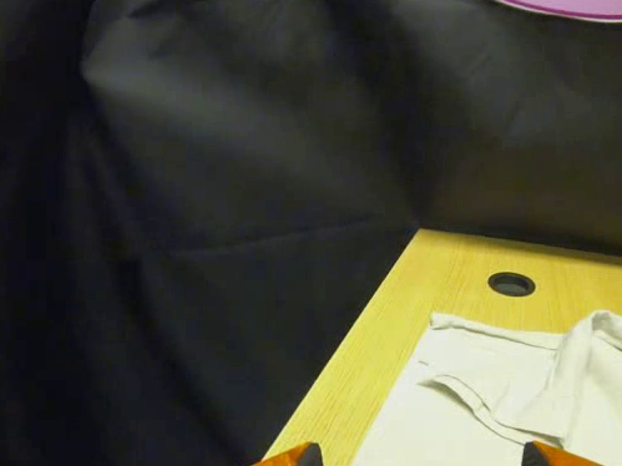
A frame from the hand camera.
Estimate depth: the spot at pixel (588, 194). 0.439 m.
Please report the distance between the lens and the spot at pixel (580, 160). 0.424 m.
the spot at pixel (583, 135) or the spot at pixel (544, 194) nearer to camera The spot at pixel (583, 135).
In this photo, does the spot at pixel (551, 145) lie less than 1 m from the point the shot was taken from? Yep.
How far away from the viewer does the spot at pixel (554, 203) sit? 0.468 m.
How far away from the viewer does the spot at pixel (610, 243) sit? 0.447 m.
